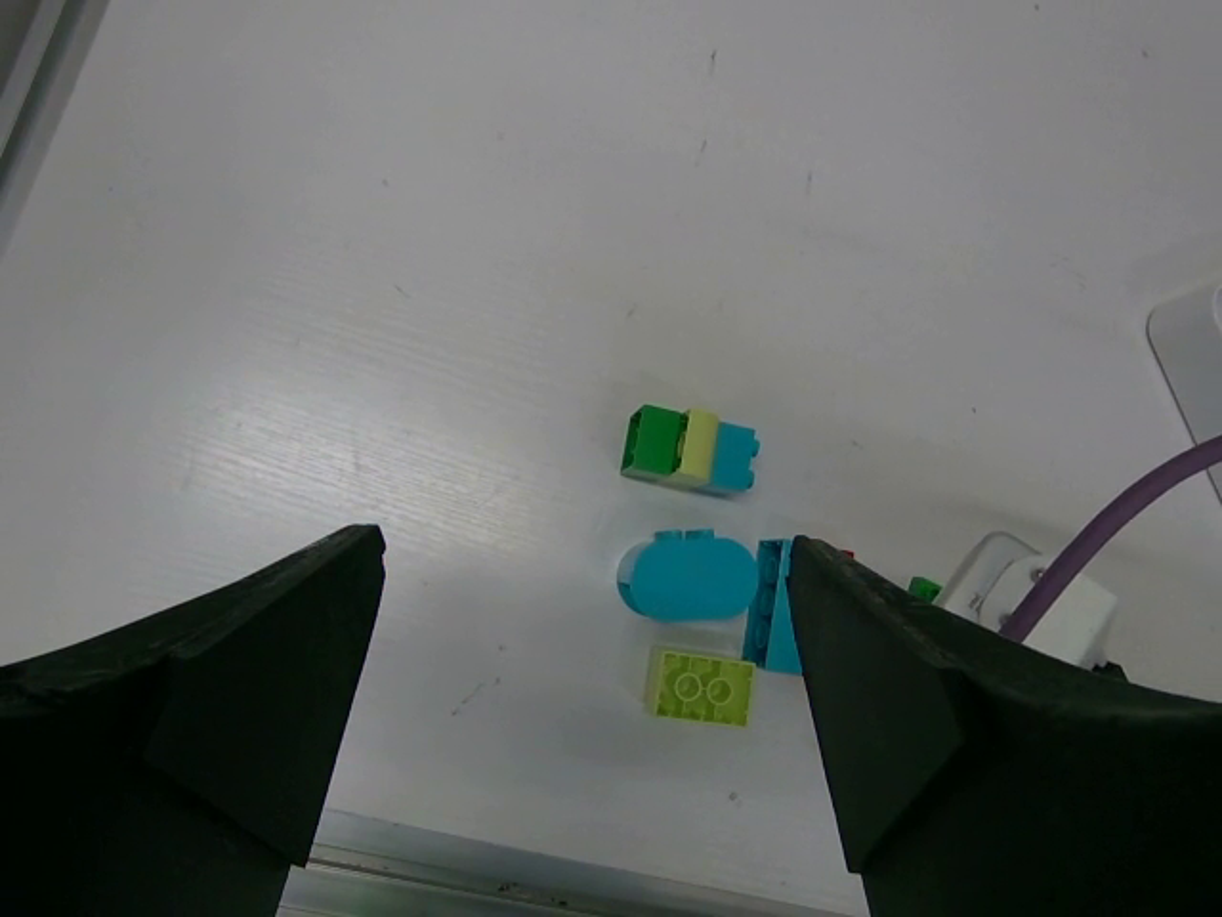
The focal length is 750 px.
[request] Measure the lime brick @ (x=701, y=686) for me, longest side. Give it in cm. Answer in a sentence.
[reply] The real-world length of the lime brick @ (x=701, y=686) comes to approximately 5.1cm.
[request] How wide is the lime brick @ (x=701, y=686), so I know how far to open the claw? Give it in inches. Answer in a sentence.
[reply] The physical width of the lime brick @ (x=701, y=686) comes out to 1.2in.
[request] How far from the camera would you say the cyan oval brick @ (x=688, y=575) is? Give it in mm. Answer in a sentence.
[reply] The distance from the camera to the cyan oval brick @ (x=688, y=575) is 351mm.
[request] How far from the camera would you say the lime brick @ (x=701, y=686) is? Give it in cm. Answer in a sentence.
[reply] The lime brick @ (x=701, y=686) has a depth from the camera of 35.9cm.
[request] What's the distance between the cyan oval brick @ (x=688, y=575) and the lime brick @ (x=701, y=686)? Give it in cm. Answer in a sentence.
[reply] The distance separating the cyan oval brick @ (x=688, y=575) and the lime brick @ (x=701, y=686) is roughly 5.5cm.
